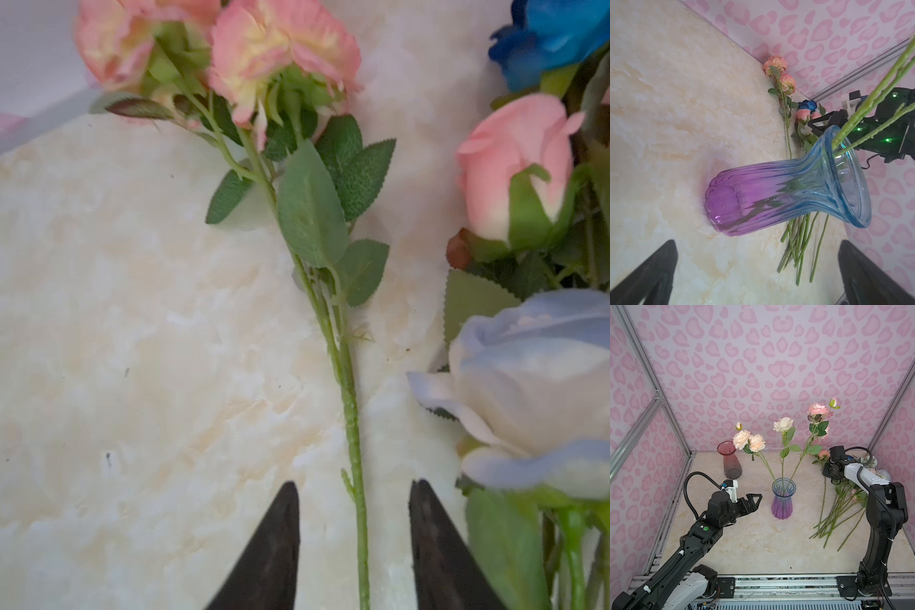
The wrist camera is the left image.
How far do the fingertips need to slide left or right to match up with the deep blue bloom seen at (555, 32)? 8.4 cm to the right.
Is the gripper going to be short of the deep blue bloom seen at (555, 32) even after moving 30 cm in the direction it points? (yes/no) No.
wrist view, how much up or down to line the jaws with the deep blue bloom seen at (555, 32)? 11.8 cm up.
